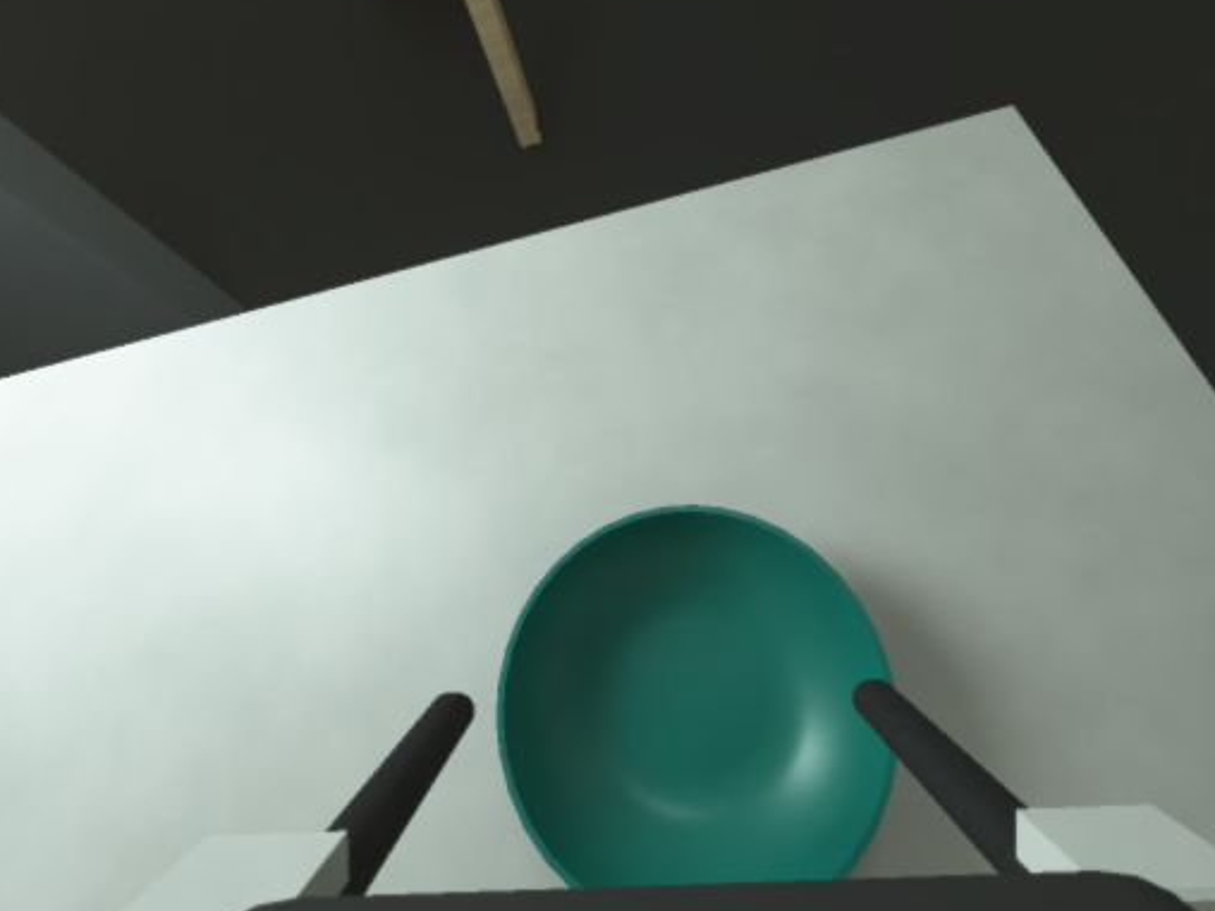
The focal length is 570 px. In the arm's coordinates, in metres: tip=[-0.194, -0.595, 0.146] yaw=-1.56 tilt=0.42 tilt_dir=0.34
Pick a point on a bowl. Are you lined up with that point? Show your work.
Bowl: at (692, 706)
Going straight down, the gripper lands at: (687, 699)
Gap right in the image ≈ 0.003 m
Gap up in the image ≈ -0.002 m
Image right, in the arm's axes = (cos(yaw), sin(yaw)) = (cos(-1.56), sin(-1.56)) = (0.011, -1.000)
Image up, in the arm's axes = (-sin(yaw), cos(yaw)) = (1.000, 0.011)
Move = gap right × image right + gap up × image up = 0.003 × (0.011, -1.000) + (-0.002) × (1.000, 0.011) = (-0.002, -0.003) m
Goal = tip + move = (-0.194, -0.595) + (-0.002, -0.003) = (-0.196, -0.598) m
Distance to move = √((-0.002)² + (-0.003)²) = 0.004 m
Lined up (within 0.02 m)? 0.004 < 0.02, so yes
